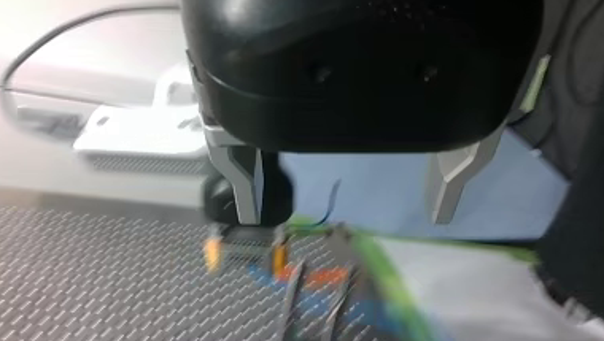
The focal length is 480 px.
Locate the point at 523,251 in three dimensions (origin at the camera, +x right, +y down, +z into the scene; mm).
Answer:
(377, 138, 815)

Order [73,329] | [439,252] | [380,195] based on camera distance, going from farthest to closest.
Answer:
[380,195]
[439,252]
[73,329]

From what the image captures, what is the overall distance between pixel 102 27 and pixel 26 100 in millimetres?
301

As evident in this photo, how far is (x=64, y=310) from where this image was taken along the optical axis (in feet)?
1.365

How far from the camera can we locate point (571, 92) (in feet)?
3.368

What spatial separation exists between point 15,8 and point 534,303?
1.256 m

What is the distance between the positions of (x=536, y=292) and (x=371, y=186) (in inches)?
12.60

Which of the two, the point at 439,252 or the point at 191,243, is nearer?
the point at 191,243

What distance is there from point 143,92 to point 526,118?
0.908 metres

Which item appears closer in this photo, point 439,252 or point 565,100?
point 439,252

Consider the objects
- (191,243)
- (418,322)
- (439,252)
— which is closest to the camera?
(418,322)

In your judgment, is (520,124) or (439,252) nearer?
(439,252)

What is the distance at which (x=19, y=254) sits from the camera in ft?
1.580

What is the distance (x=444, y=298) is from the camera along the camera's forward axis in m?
0.582

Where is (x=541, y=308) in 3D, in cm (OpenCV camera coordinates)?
(33.2, 19.2, 66.1)

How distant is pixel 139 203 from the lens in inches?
25.81

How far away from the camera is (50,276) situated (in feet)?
1.499

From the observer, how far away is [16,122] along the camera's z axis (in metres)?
1.025

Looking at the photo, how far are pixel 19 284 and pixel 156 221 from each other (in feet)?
0.640

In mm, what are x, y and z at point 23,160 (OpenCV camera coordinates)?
(-599, -20, 1053)

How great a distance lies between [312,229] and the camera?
68.6cm

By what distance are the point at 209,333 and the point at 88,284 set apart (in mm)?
129

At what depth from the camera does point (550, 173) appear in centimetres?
100.3
